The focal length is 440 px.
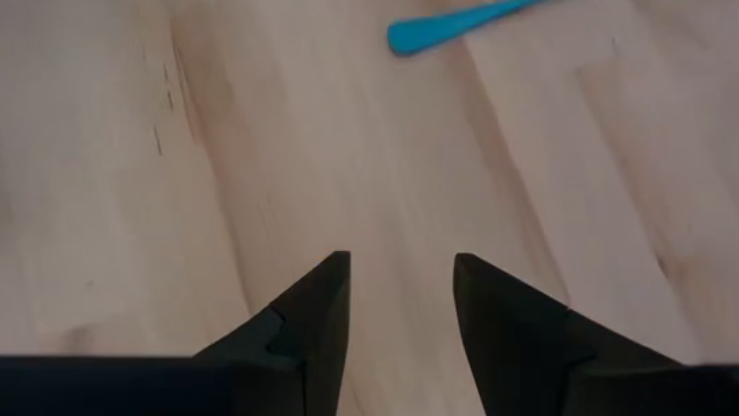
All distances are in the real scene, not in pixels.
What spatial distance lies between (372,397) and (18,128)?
20.9cm

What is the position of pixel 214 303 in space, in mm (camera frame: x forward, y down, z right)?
(197, 42, -69)

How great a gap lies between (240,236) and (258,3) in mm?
120

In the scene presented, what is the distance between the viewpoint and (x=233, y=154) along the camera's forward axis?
0.686ft

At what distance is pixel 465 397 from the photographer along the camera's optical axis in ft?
0.631

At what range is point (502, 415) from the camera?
0.263 feet

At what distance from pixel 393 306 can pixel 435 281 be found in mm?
22

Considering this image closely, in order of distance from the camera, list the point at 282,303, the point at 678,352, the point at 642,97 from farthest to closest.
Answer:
the point at 642,97, the point at 678,352, the point at 282,303

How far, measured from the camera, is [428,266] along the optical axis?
20.2 cm

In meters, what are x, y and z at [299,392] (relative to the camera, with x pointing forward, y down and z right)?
(0.057, 0.024, -0.009)

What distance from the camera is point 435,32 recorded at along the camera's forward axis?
0.722 feet

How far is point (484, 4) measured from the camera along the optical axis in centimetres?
22.3

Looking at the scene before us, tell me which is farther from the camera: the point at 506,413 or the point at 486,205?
the point at 486,205

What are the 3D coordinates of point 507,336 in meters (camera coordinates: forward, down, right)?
(0.077, 0.022, 0.024)

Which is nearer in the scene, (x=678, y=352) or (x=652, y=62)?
(x=678, y=352)

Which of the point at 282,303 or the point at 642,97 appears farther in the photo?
the point at 642,97

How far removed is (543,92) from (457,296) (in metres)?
0.153

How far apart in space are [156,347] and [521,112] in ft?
0.659

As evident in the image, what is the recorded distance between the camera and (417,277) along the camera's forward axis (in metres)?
0.201

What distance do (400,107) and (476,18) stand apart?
0.203ft

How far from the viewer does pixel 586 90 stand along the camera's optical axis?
0.219 metres

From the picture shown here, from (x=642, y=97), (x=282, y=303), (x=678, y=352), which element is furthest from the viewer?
(x=642, y=97)

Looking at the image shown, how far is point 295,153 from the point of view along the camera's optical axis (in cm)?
21.0
